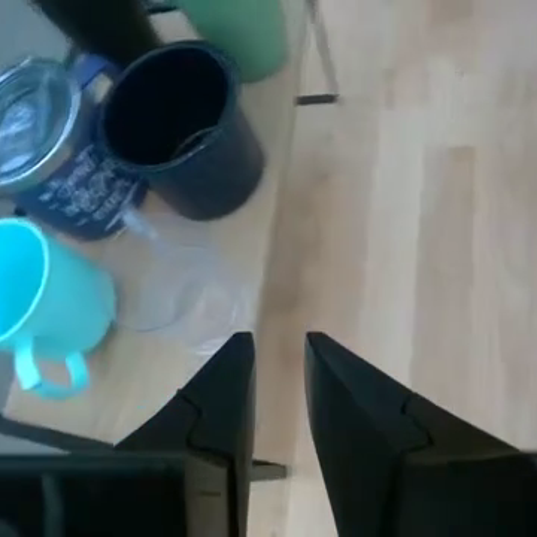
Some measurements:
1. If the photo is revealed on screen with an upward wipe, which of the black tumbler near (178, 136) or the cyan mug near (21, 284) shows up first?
The cyan mug
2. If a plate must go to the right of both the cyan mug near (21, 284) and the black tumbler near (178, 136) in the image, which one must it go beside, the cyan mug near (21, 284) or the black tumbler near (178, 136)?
The black tumbler
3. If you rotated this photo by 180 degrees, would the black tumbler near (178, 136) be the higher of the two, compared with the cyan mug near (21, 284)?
No
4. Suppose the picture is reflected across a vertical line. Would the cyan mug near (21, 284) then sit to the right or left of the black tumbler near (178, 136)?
Right
